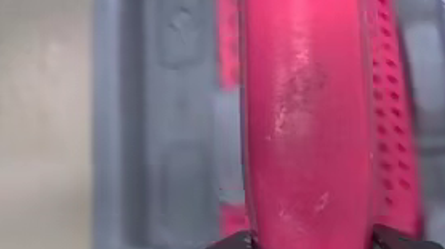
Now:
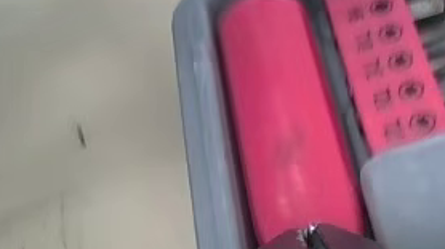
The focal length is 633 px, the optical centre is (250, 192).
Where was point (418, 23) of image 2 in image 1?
out of view
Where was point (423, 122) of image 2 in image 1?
hidden
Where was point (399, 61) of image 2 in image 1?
hidden
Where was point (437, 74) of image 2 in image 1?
hidden
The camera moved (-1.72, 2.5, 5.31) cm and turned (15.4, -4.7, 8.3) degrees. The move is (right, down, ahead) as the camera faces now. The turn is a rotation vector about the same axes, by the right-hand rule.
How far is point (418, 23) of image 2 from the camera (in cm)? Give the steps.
Same point in image 1: out of view, so can't triangulate
Depth by eye ≈ 13.3 cm
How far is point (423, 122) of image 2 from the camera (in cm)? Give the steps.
Same point in image 1: hidden, so can't triangulate
Depth by eye ≈ 11.7 cm
